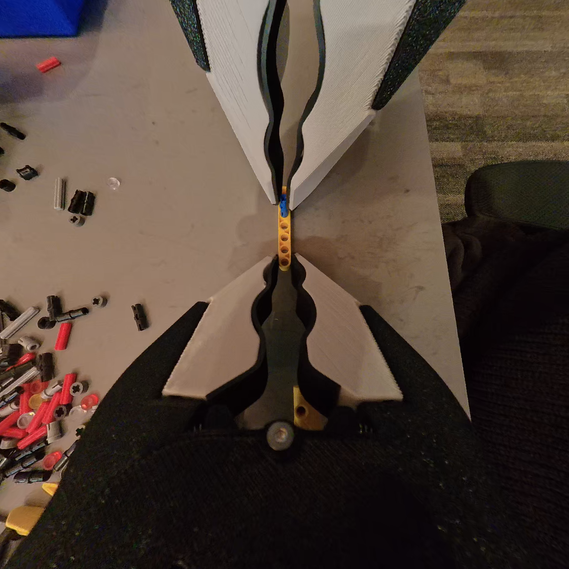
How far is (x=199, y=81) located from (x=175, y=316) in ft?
0.597

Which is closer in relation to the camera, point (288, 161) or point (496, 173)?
point (288, 161)

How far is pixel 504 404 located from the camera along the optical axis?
0.153 meters

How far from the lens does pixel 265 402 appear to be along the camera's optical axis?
136 millimetres

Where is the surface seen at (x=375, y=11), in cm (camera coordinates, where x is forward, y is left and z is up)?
(6.3, -2.4, 7.2)

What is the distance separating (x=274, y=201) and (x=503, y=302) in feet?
0.656

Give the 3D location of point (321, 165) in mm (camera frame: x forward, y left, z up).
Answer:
(104, -16, 52)

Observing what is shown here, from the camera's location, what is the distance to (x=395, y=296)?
0.148 meters

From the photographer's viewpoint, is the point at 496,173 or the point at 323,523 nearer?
the point at 323,523

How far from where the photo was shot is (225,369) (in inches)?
2.78

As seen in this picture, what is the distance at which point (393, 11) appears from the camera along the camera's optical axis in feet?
0.204

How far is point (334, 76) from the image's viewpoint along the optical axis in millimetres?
76

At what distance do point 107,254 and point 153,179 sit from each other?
0.060 metres

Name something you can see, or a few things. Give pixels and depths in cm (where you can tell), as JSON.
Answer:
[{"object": "dark chair", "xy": [517, 194], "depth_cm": 25.5}, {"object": "small blue pin", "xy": [283, 203]}, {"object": "grey table", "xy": [154, 246], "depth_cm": 15.7}]

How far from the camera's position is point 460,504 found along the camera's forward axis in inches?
1.68

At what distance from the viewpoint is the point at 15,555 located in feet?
0.134

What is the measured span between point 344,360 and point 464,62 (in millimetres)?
1704

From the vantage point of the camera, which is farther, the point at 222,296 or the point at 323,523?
the point at 222,296
